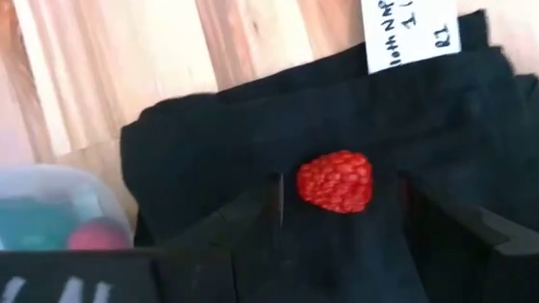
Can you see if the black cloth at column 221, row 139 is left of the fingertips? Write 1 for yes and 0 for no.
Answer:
1
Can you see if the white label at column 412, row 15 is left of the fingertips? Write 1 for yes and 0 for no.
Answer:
0
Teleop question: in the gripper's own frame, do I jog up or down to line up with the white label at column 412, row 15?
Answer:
It's up.
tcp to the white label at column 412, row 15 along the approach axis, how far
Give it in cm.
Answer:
3.5 cm along the approach axis.
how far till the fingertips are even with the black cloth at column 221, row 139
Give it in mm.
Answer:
That'd be 6 mm.
